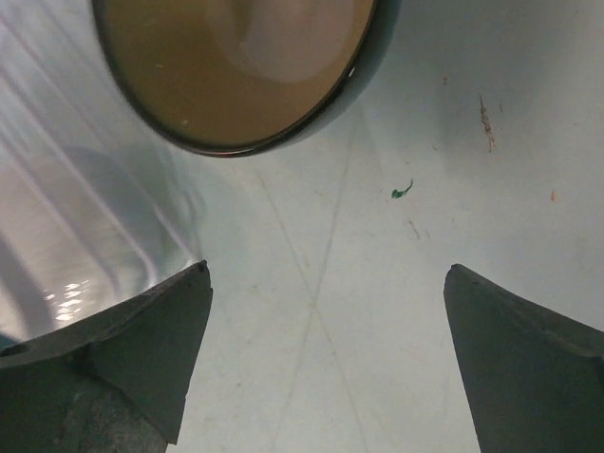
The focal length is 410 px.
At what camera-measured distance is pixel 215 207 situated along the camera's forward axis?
0.795 ft

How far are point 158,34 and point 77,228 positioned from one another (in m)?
0.098

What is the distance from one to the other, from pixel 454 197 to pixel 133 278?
0.534 feet

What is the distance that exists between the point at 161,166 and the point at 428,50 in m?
0.168

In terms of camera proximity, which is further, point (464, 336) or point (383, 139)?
point (383, 139)

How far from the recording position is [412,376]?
0.661ft

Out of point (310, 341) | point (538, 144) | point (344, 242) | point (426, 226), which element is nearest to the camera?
point (538, 144)

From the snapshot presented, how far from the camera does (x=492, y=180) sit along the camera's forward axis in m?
0.167

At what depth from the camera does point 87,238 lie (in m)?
0.204

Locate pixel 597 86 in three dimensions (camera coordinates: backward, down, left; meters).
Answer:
(-0.143, -0.052, -0.110)

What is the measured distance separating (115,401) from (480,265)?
0.149 metres

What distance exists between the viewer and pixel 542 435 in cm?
7.8

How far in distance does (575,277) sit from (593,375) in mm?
115

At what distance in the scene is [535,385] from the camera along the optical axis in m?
0.081

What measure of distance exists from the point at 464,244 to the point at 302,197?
0.274ft

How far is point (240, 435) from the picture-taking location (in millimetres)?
268

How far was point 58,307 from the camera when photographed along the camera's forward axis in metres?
0.203

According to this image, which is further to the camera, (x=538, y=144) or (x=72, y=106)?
(x=72, y=106)

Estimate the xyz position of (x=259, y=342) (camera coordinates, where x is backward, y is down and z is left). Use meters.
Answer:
(-0.245, 0.069, 0.025)

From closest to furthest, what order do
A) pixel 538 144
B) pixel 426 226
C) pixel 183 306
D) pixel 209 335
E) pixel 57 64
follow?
1. pixel 183 306
2. pixel 538 144
3. pixel 426 226
4. pixel 209 335
5. pixel 57 64

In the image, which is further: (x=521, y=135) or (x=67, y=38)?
(x=67, y=38)

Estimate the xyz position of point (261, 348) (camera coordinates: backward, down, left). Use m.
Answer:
(-0.245, 0.072, 0.023)

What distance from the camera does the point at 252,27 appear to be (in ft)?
0.665
